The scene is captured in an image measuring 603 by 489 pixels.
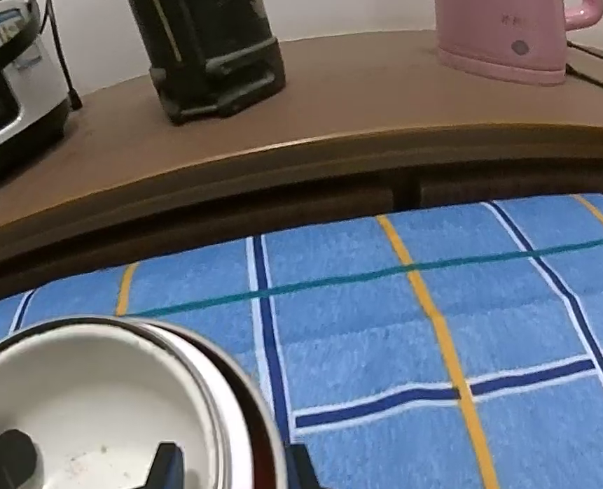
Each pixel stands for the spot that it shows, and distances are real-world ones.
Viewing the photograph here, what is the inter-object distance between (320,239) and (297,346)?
0.08 meters

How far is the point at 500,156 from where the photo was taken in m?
0.28

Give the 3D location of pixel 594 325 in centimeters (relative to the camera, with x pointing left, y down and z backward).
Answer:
(-15.2, 3.0, -18.1)

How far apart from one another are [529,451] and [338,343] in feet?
0.31

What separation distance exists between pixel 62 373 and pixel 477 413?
0.514 ft

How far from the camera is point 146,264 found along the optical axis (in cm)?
25.4

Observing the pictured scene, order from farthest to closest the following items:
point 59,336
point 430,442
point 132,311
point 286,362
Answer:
point 132,311 → point 286,362 → point 430,442 → point 59,336

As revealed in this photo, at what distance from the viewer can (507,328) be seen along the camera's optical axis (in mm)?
184

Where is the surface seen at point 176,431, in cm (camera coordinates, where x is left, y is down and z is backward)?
(3.8, 5.6, -11.7)

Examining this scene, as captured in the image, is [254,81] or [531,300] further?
[254,81]

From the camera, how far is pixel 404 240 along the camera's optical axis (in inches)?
9.57

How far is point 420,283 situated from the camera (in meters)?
0.21

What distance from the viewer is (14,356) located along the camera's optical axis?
112mm

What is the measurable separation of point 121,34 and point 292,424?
0.59 m

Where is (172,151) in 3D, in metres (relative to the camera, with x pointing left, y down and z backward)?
(0.086, -0.067, -0.285)

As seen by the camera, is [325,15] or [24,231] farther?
[325,15]

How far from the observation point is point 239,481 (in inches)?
3.06

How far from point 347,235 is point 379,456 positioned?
136mm

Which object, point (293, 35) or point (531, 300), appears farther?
point (293, 35)

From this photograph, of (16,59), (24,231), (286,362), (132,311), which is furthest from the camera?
(16,59)

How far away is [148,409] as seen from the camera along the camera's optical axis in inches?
4.78

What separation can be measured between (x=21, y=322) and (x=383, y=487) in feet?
0.76

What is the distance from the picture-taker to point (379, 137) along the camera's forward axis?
26.4 cm
